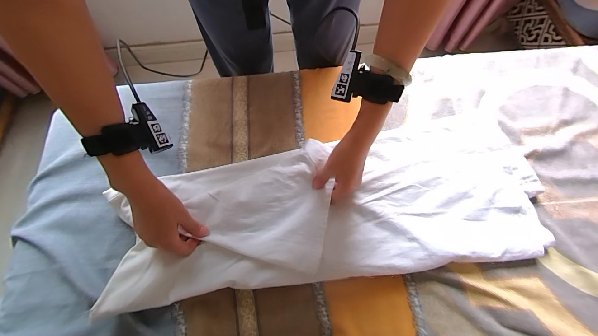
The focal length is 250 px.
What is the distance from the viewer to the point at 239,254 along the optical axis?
39.0 cm

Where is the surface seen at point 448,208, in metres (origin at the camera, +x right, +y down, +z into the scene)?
(0.247, 0.068, 0.419)

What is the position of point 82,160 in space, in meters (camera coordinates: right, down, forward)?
(-0.392, -0.013, 0.457)

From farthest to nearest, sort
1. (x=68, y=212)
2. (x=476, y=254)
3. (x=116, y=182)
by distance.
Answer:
(x=68, y=212) > (x=476, y=254) > (x=116, y=182)

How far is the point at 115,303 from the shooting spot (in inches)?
13.79

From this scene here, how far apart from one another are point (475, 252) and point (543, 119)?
334mm

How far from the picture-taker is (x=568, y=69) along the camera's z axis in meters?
0.545

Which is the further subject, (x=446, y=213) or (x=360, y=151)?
(x=446, y=213)

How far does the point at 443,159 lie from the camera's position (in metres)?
0.450

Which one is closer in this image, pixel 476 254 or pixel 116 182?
pixel 116 182

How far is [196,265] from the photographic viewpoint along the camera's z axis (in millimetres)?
389

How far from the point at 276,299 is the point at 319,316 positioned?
0.071m

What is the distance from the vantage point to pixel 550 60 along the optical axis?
55.1 cm

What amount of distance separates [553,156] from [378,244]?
38.7cm

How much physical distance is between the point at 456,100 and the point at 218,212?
512 millimetres

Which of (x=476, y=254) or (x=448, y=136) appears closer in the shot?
(x=476, y=254)

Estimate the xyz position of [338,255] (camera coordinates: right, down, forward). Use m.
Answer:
(0.060, 0.134, 0.385)

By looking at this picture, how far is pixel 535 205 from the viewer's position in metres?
0.438

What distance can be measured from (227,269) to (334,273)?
160 mm

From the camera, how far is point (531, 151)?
472 millimetres

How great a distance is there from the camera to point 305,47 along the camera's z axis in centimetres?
51.9

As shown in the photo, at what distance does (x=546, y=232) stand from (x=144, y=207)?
0.624 metres

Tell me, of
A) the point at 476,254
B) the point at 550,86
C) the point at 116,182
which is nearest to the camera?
the point at 116,182
